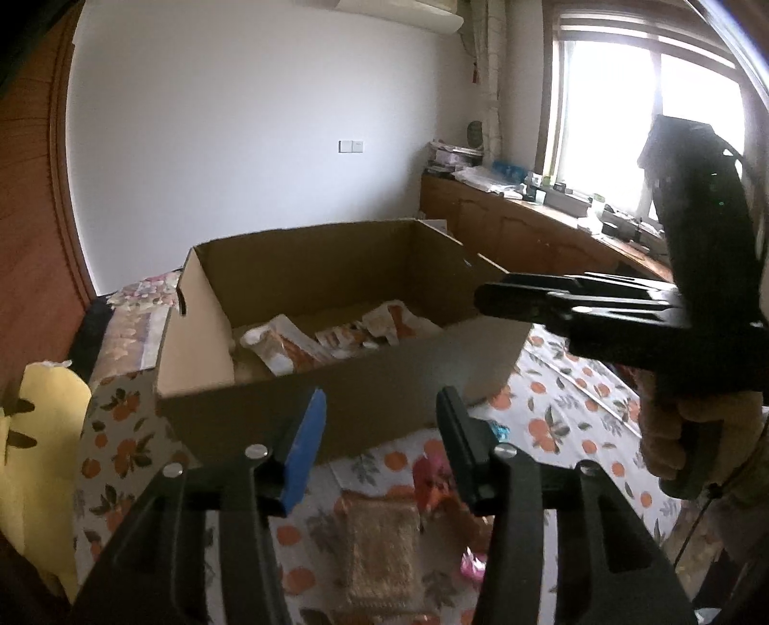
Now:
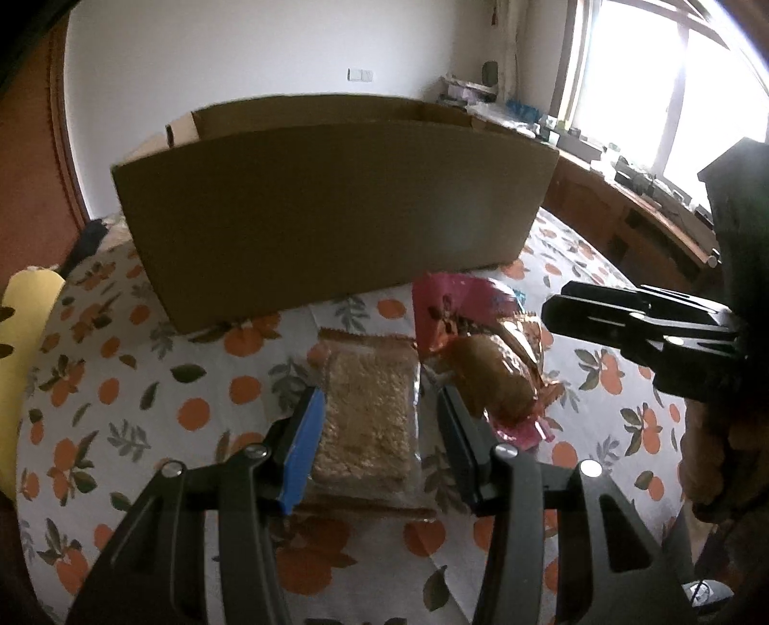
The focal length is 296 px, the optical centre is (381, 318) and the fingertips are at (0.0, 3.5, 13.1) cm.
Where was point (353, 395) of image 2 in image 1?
[372, 542]
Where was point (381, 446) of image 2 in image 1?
[394, 577]
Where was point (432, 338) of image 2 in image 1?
[428, 500]
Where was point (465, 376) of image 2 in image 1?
[455, 518]
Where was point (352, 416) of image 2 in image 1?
[372, 557]
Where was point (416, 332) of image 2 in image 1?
[415, 489]
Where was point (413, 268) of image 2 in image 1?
[413, 419]
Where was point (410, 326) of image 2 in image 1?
[411, 477]
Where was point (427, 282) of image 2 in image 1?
[424, 460]
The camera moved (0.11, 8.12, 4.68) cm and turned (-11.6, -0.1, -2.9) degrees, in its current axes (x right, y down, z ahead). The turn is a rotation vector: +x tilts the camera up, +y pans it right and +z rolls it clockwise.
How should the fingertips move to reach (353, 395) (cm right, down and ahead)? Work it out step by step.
In image 1: (372, 542)
Lens distortion: too large to triangulate
Depth ≈ 13.8 cm
Right of the camera = (x - centre x) · depth / focal length = (353 - 381) · 13.8 / 296 = -1.3 cm
Down from the camera = (y - centre y) · depth / focal length = (395 - 318) · 13.8 / 296 = 3.6 cm
Offset = (right, down, depth) - fingertips = (-1.3, 3.6, 13.8) - (0.0, 3.5, 13.1) = (-1.3, 0.1, 0.7) cm
Between the fingers? maybe
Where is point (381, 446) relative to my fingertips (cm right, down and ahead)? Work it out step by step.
In image 1: (394, 577)
Lens distortion: too large to triangulate
Depth ≈ 12.2 cm
Right of the camera ≈ 0.0 cm
Down from the camera ≈ 5.6 cm
Offset = (right, down, depth) - fingertips = (0.0, 5.6, 12.2) - (0.0, 3.5, 13.1) = (0.0, 2.1, -0.9) cm
Between the fingers? no
